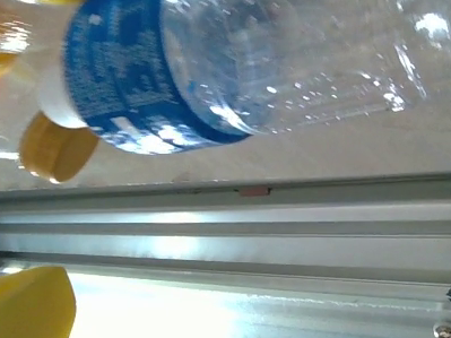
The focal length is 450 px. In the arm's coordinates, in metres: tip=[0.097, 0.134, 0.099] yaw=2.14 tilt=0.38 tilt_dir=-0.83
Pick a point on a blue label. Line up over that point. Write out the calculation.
Blue label: at (132, 59)
Spot straight below the gripper: (381, 96)
Error right in the image ≈ -0.060 m
Error up in the image ≈ 0.031 m
Image right, in the arm's axes = (cos(yaw), sin(yaw)) = (cos(2.14), sin(2.14)) = (-0.539, 0.842)
Image up, in the arm's axes = (-sin(yaw), cos(yaw)) = (-0.842, -0.539)
Move = error right × image right + error up × image up = -0.060 × (-0.539, 0.842) + 0.031 × (-0.842, -0.539) = (0.006, -0.067) m
New position = tip + move = (0.097, 0.134) + (0.006, -0.067) = (0.103, 0.067) m
Length of the move = √(0.006² + (-0.067)²) = 0.067 m
Already lined up (within 0.02 m)? 0.067 ≥ 0.02, so no
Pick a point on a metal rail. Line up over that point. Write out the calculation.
Metal rail: at (269, 221)
Spot straight below the gripper: (381, 96)
Error right in the image ≈ -0.050 m
Error up in the image ≈ -0.080 m
Image right, in the arm's axes = (cos(yaw), sin(yaw)) = (cos(2.14), sin(2.14)) = (-0.539, 0.842)
Image up, in the arm's axes = (-sin(yaw), cos(yaw)) = (-0.842, -0.539)
Move = error right × image right + error up × image up = -0.050 × (-0.539, 0.842) + (-0.080) × (-0.842, -0.539) = (0.094, 0.001) m
New position = tip + move = (0.097, 0.134) + (0.094, 0.001) = (0.191, 0.135) m
Length of the move = √(0.094² + 0.001²) = 0.094 m
Already lined up (within 0.02 m)? 0.094 ≥ 0.02, so no
